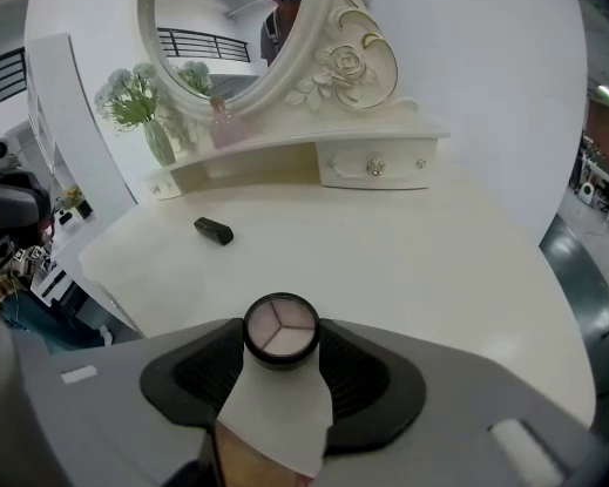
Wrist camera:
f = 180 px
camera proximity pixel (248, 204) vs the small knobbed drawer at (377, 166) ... The small knobbed drawer at (377, 166).
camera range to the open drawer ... Open drawer not found.
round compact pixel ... (279, 330)
